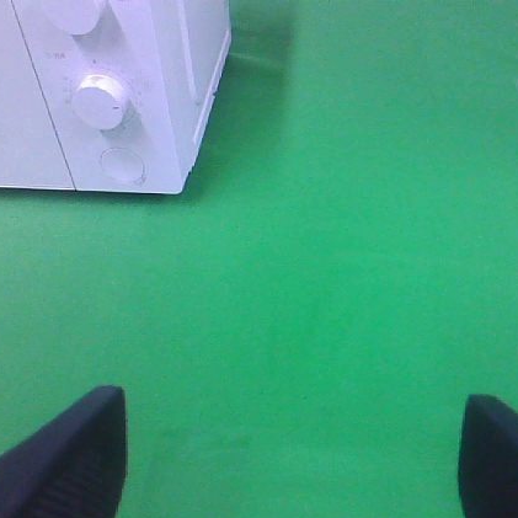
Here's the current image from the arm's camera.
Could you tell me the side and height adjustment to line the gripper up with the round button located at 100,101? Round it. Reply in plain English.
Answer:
Adjust 5 in left and 1 in up.
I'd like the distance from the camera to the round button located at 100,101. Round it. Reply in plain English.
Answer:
Roughly 17 in.
